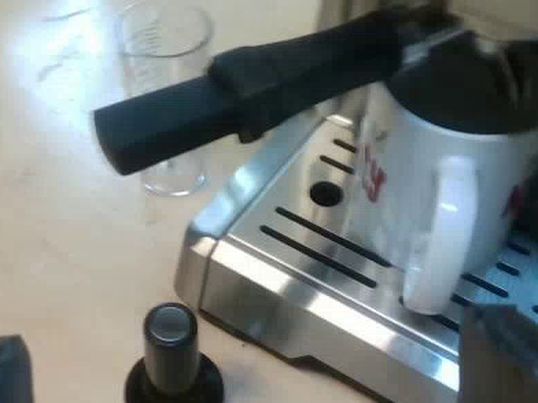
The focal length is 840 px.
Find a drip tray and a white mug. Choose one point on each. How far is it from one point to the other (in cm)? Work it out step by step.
Drip tray: at (269, 267), depth: about 40.9 cm
White mug: at (449, 155), depth: about 34.6 cm
Gap across the image: about 8.8 cm
Depth gap = 40.9 - 34.6 = 6.3 cm
Total distance = sqrt(gap across the image^2 + depth gap^2) = sqrt(8.8^2 + 6.3^2) = 10.8 cm
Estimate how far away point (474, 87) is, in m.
0.351
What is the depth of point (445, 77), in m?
0.354
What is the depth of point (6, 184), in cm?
51.7
